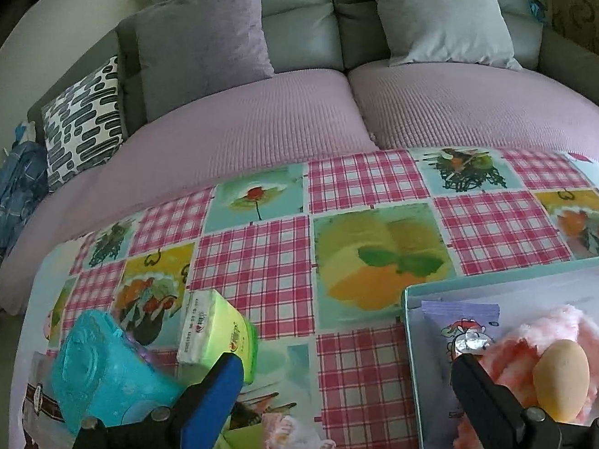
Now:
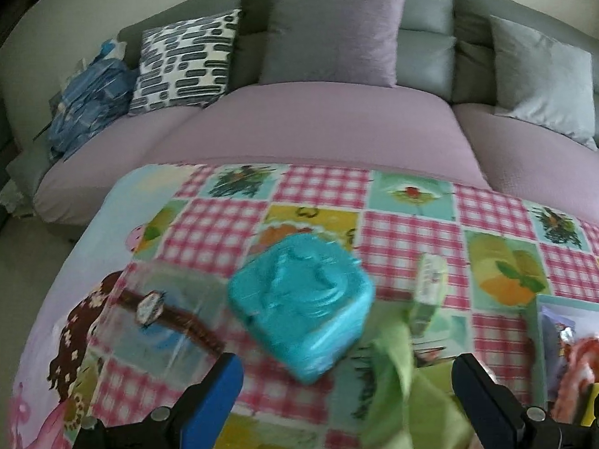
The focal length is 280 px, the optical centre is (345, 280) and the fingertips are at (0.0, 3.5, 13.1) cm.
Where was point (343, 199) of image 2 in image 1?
[183, 231]
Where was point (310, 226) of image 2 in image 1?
[153, 275]
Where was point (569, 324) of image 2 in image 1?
[481, 316]
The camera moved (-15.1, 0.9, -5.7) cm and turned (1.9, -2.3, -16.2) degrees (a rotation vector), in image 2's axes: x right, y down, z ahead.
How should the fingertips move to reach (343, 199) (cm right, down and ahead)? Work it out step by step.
Same point in image 1: (183, 231)
Lens distortion: too large to triangulate
Depth ~ 34.7 cm
Right of the camera ~ -0.3 cm
Down from the camera ~ -10.4 cm
From the fingertips = (right, down, depth) - fingertips = (-0.3, -10.4, 34.7) - (0.0, 3.5, 13.1) = (-0.3, -13.9, 21.6) cm
Is that point where the fingertips would close? no
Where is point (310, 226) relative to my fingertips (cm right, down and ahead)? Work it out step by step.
Same point in image 1: (153, 275)
Lens distortion: too large to triangulate
Depth ~ 32.1 cm
Right of the camera = (x - centre x) * depth / focal length = (310 - 345) * 32.1 / 280 = -4.0 cm
Down from the camera = (y - centre y) * depth / focal length = (226 - 280) * 32.1 / 280 = -6.2 cm
From the fingertips = (right, down, depth) - fingertips = (-4.0, -6.2, 32.1) - (0.0, 3.5, 13.1) = (-4.0, -9.7, 19.0) cm
Is that point where the fingertips would close? no
